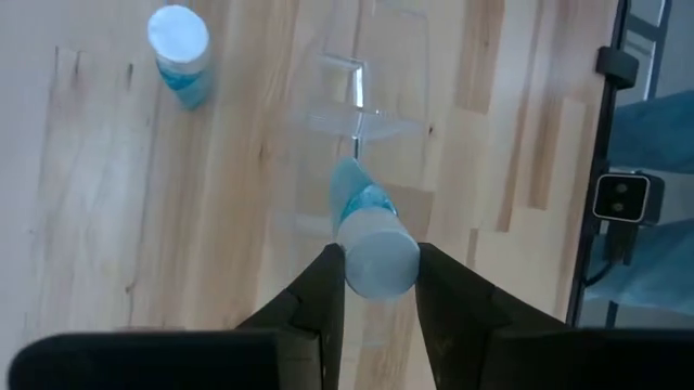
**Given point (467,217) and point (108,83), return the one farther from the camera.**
Point (467,217)

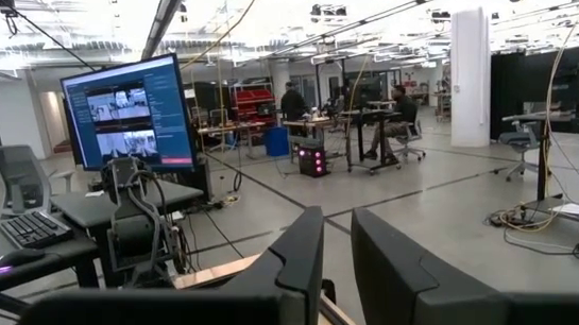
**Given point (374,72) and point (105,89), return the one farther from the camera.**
Point (374,72)

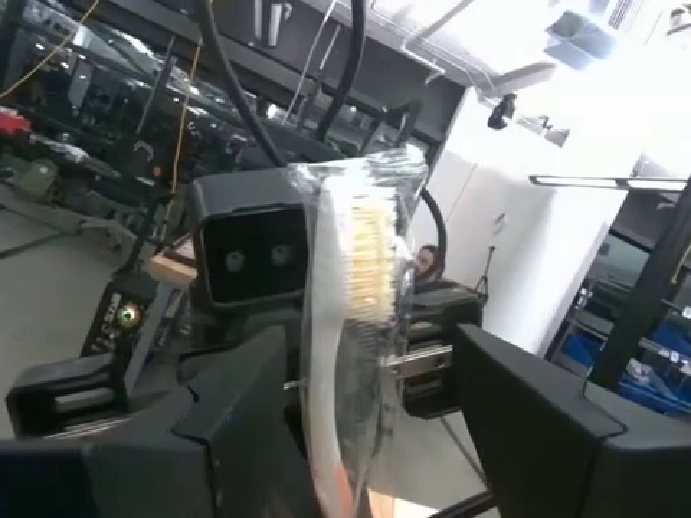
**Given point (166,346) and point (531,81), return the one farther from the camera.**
Point (531,81)

